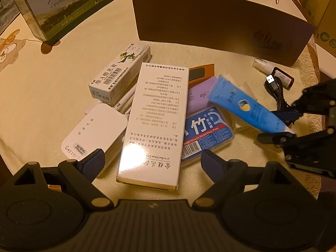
Question: would the long white printed carton @ <156, 121> be more than 30mm across
Answer: Yes.

Question: Can you estimate how far the cream tablecloth @ <39, 90> is from the long white printed carton @ <156, 121> (millimeters)? Just the number.
Answer: 268

Question: Let me know the depth of the long white printed carton @ <156, 121>. Answer in millimeters. Just the number.
Answer: 182

Question: how far is it the blue dental floss pick box @ <206, 132> to the open brown cardboard box @ <218, 26>
Answer in millimeters. Just the number.
Answer: 188

